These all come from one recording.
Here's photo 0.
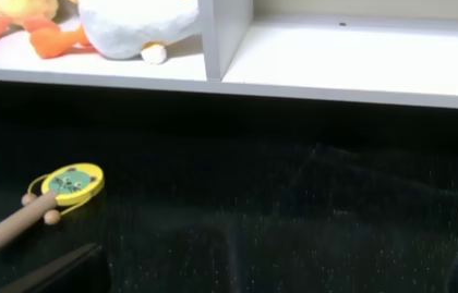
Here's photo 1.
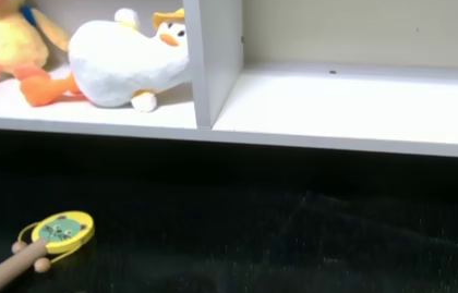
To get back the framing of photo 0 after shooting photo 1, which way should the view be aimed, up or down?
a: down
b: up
a
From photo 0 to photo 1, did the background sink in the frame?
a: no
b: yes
b
